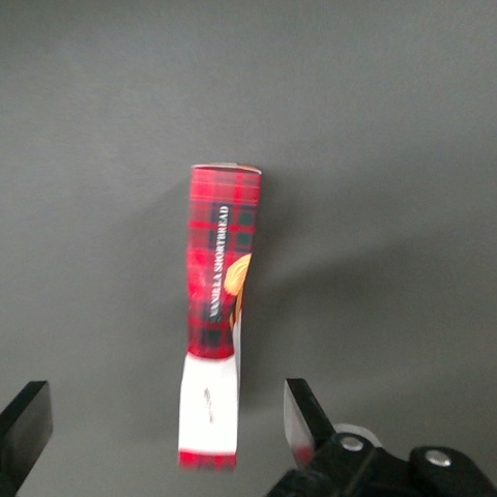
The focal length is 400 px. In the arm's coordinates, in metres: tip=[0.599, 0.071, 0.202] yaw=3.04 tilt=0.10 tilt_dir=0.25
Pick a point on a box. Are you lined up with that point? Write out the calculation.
Box: pixel (217, 300)
Where the gripper would land: (187, 308)
Error right in the image ≈ 0.018 m
Error up in the image ≈ 0.007 m
Image right, in the arm's axes = (cos(yaw), sin(yaw)) = (cos(3.04), sin(3.04)) = (-0.995, 0.101)
Image up, in the arm's axes = (-sin(yaw), cos(yaw)) = (-0.101, -0.995)
Move = error right * image right + error up * image up = 0.018 * (-0.995, 0.101) + 0.007 * (-0.101, -0.995) = (-0.019, -0.005) m
Target = tip + move = (0.599, 0.071) + (-0.019, -0.005) = (0.580, 0.066) m
Length of the move = sqrt((-0.019)^2 + (-0.005)^2) = 0.01965 m
Lined up (within 0.02 m)? 0.01965 < 0.02, so yes
